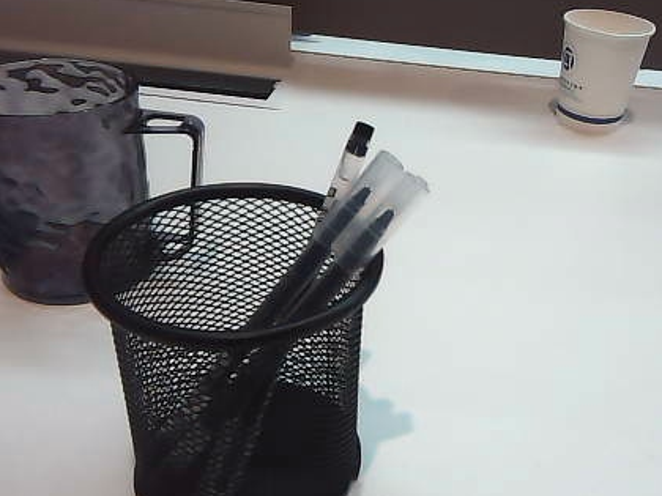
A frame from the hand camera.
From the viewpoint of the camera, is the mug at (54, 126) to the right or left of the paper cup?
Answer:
left
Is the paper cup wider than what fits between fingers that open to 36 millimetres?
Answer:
yes
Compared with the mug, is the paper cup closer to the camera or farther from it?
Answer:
farther
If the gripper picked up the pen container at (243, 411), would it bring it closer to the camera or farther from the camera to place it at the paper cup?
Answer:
farther
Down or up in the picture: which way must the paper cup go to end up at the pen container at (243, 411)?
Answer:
down
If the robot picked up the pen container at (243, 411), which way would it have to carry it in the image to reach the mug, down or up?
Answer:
up
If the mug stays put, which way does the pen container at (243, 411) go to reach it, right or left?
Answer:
left
